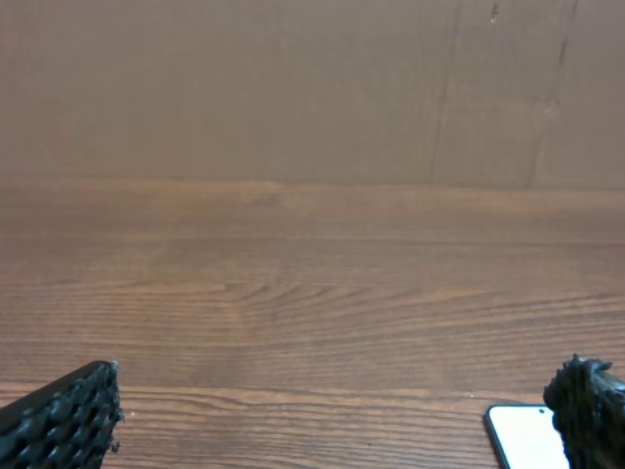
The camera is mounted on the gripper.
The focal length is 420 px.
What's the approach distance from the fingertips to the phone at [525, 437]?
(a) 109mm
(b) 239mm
a
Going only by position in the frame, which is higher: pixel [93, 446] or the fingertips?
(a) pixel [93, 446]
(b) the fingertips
b
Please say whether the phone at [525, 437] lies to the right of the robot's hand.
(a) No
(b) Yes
b
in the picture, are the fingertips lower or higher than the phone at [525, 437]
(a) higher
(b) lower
a
